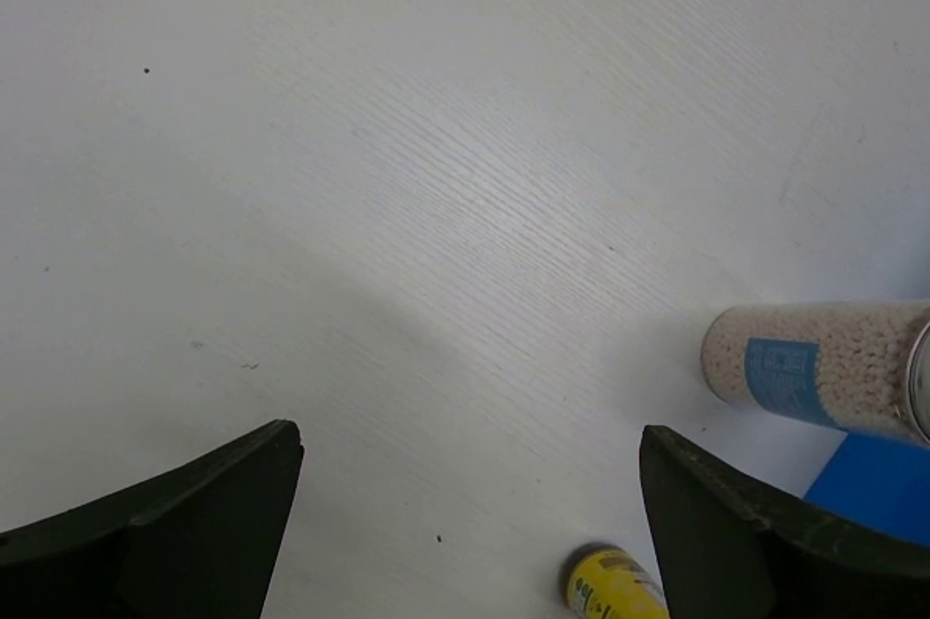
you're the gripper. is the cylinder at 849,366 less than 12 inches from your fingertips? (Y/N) Y
